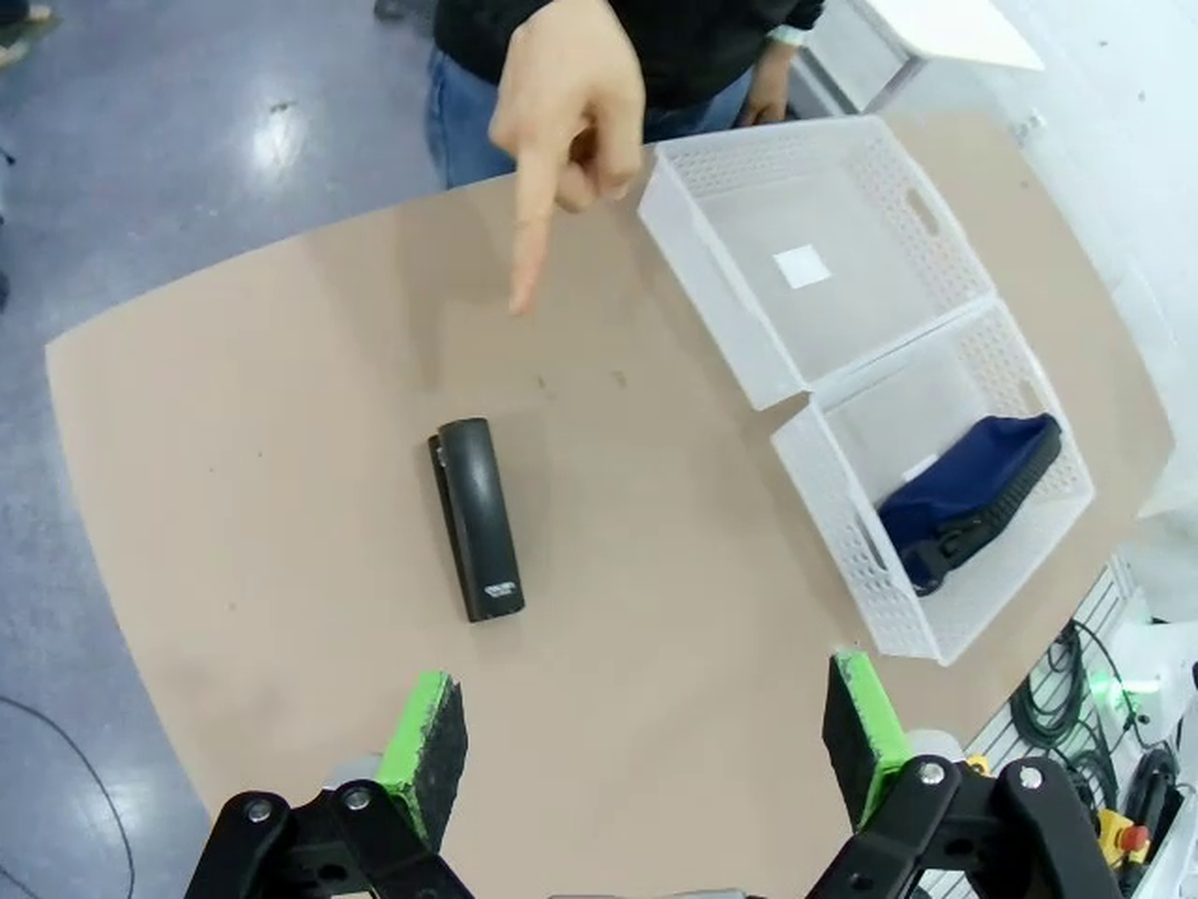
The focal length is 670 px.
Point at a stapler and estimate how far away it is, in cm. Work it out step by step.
Location: (478, 521)
Edges: (455, 420), (497, 616)
Apparent size = sqrt((497 - 455)^2 + (616 - 420)^2) = 200 px
Real size: about 11.2 cm
Depth = focal length * real size / apparent size = 670 * 11.2 / 200 = 37.5 cm
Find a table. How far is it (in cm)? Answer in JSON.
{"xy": [246, 469], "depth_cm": 37.0}
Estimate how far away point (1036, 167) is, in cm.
167.7
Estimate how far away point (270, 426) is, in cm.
38.1
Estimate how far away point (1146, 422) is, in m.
0.76
